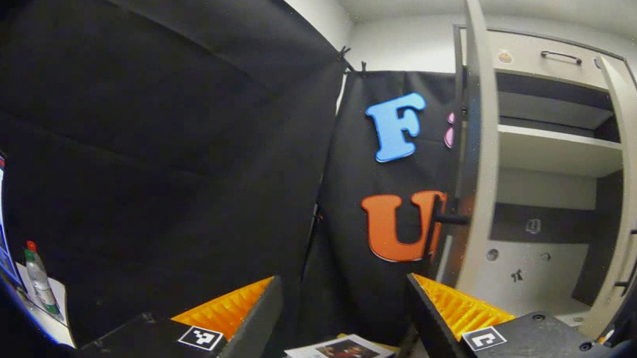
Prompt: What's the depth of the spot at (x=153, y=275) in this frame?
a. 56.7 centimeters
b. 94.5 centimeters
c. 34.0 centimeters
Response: a. 56.7 centimeters

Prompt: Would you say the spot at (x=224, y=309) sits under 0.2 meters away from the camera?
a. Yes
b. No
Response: a. Yes

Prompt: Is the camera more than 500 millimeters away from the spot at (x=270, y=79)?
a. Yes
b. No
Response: a. Yes

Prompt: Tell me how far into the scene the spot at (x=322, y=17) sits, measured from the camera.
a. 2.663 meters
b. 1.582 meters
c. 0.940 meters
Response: b. 1.582 meters

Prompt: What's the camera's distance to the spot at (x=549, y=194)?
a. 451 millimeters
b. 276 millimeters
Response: a. 451 millimeters

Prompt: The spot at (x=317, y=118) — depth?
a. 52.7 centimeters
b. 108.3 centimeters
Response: b. 108.3 centimeters

